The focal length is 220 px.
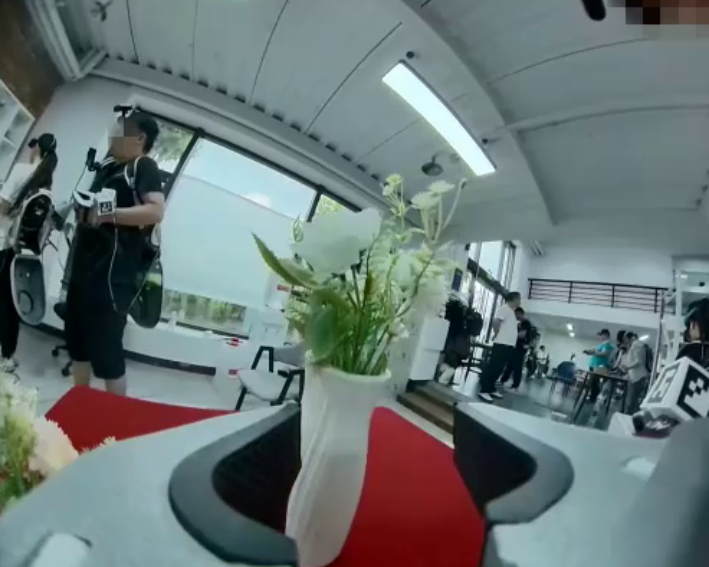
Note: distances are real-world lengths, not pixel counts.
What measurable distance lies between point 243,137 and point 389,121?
1617mm

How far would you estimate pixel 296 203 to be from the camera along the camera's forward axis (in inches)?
110.70

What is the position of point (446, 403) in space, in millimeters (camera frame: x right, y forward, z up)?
(1151, 2376, -1537)

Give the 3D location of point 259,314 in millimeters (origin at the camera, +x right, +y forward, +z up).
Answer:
(-916, 2027, -288)

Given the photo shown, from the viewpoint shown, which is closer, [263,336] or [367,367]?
[367,367]

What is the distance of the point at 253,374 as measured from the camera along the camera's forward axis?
4.700 ft

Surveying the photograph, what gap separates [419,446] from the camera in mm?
430

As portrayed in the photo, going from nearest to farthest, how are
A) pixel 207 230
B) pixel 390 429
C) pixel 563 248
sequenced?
pixel 390 429, pixel 207 230, pixel 563 248

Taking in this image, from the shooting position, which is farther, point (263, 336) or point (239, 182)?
point (239, 182)

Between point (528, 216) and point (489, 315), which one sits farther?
point (489, 315)

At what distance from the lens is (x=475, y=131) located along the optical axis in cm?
159.4

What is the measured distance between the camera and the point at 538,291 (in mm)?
4447

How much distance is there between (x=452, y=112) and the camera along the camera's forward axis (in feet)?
3.95

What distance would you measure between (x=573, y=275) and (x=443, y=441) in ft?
17.22

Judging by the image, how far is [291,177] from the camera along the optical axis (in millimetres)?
2730

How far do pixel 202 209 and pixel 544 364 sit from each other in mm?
7305

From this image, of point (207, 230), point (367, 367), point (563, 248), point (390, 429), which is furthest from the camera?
point (563, 248)

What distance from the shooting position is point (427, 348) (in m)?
3.01

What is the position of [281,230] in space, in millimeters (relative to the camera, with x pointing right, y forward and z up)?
(-937, 2730, 671)

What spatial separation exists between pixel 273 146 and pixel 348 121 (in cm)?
91.1

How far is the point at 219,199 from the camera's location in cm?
233.5

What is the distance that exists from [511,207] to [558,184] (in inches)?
29.67

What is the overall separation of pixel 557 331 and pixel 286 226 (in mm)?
6441
